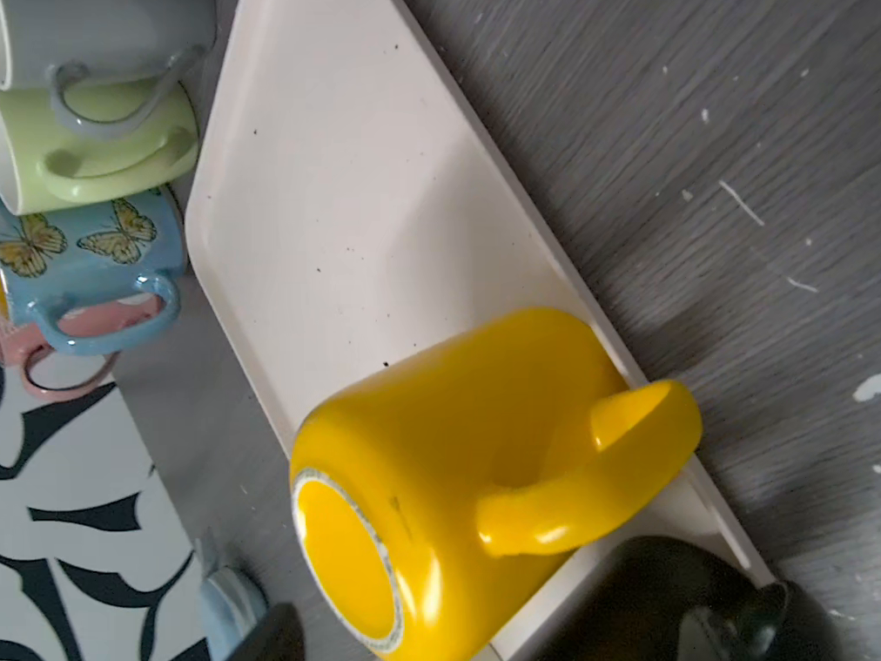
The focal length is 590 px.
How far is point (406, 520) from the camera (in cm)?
14.2
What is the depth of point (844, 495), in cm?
16.5
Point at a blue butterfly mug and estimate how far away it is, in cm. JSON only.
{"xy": [78, 257], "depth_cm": 39.2}
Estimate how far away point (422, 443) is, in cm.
14.9
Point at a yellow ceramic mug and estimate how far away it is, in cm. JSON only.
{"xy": [485, 456], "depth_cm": 15.2}
